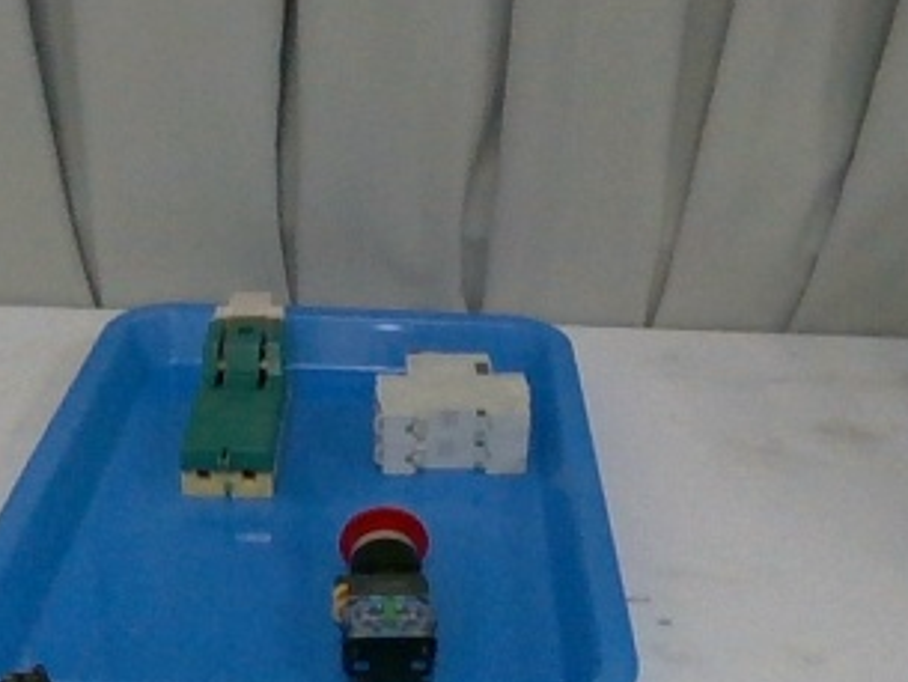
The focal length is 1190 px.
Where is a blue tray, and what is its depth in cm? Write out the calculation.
Location: (153, 600)
Edges: (6, 503), (612, 535)
Span in the image = √((612 - 6)² + (535 - 503)²) = 607 px
Real span ≈ 26.1 cm
Depth = focal length × real span / span in the image = 1190 × 26.1 / 607 = 51.2 cm
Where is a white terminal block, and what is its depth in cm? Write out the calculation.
Location: (448, 421)
Edges: (376, 413), (528, 413)
Span in the image = 528 - 376 = 152 px
Real span ≈ 7.4 cm
Depth = focal length × real span / span in the image = 1190 × 7.4 / 152 = 57.9 cm
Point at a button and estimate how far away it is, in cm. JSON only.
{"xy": [382, 600], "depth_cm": 46.2}
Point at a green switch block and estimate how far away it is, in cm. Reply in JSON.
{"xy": [233, 421], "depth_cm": 57.6}
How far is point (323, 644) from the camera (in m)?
0.488
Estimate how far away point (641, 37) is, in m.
0.637
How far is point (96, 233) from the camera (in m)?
0.710
